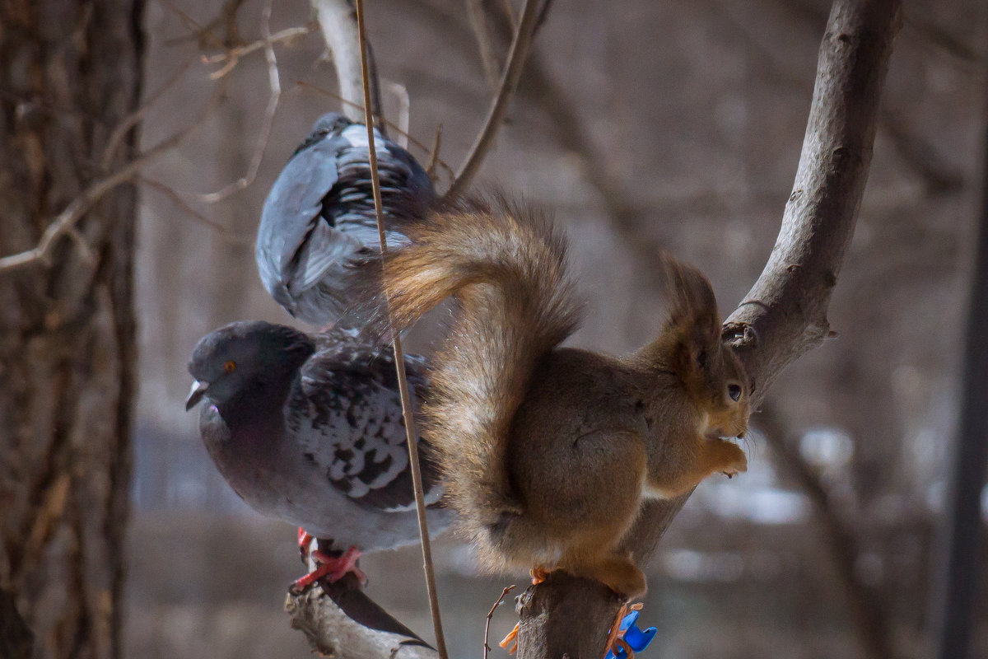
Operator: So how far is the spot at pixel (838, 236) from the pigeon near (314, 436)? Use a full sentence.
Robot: Going straight from the spot at pixel (838, 236) to the pigeon near (314, 436) covers 342 millimetres.
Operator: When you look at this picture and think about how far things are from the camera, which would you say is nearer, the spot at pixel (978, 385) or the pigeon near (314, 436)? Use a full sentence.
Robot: Comparing the spot at pixel (978, 385) and the pigeon near (314, 436), the smaller distance from the camera belongs to the pigeon near (314, 436).
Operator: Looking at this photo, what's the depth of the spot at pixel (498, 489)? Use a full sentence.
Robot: From the lens, the spot at pixel (498, 489) is about 701 millimetres away.
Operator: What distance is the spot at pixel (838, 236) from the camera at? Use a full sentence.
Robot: The z-distance from the camera to the spot at pixel (838, 236) is 769 millimetres.
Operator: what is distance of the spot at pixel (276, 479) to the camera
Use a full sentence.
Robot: The depth of the spot at pixel (276, 479) is 817 millimetres.
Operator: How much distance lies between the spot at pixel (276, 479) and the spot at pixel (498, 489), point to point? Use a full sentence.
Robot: In the real scene, the spot at pixel (276, 479) and the spot at pixel (498, 489) are separated by 181 millimetres, point to point.
